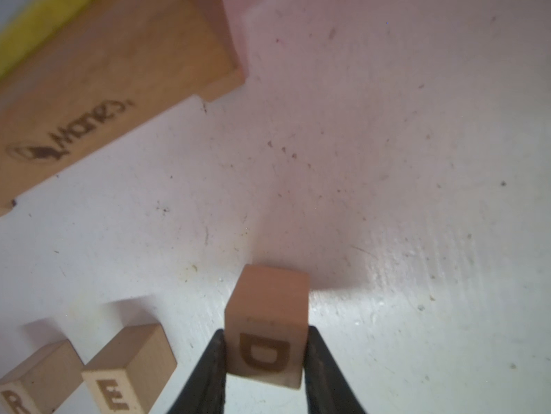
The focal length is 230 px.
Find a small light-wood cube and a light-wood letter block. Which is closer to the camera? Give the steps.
Small light-wood cube: pixel (266, 315), depth ≈ 8.3 cm
Light-wood letter block: pixel (37, 386), depth ≈ 14.6 cm
Compare the depths: 8.3 < 14.6
Closer: small light-wood cube
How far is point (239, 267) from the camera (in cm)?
12.1
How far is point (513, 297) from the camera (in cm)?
9.5
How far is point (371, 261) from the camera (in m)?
0.105
